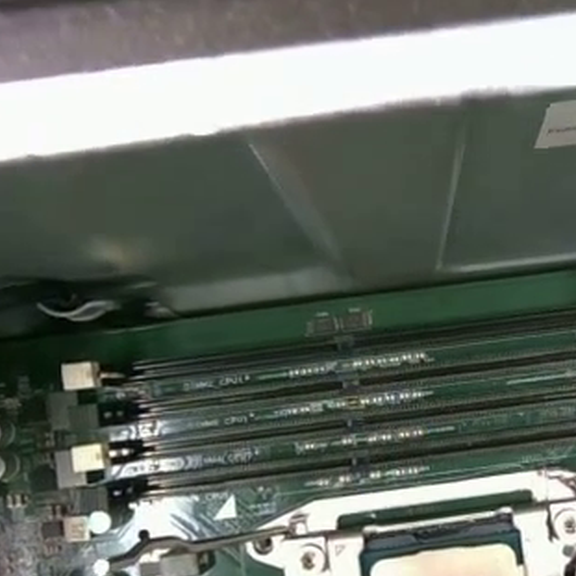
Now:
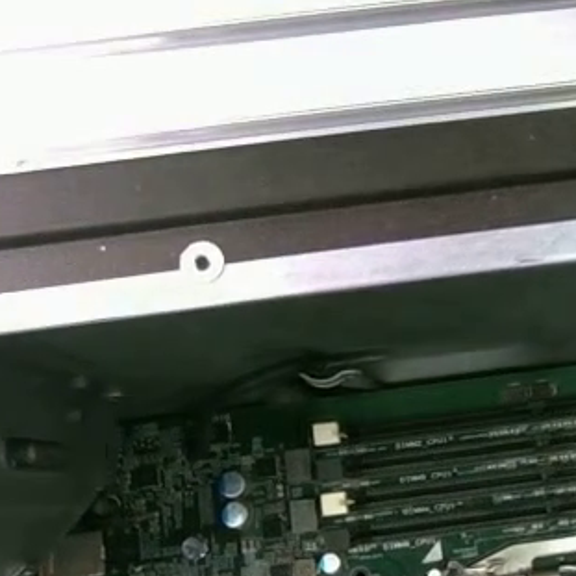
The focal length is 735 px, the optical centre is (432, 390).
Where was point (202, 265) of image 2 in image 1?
out of view
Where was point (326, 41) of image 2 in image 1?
out of view
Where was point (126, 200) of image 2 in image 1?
out of view
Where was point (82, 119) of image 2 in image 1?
out of view
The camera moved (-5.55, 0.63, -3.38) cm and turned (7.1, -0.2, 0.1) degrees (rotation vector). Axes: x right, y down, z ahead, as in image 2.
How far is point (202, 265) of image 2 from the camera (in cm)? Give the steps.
Match in image 1: out of view, so can't triangulate
Depth: about 8.5 cm
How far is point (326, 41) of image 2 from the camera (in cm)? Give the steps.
Match in image 1: out of view, so can't triangulate
Depth: about 27.0 cm
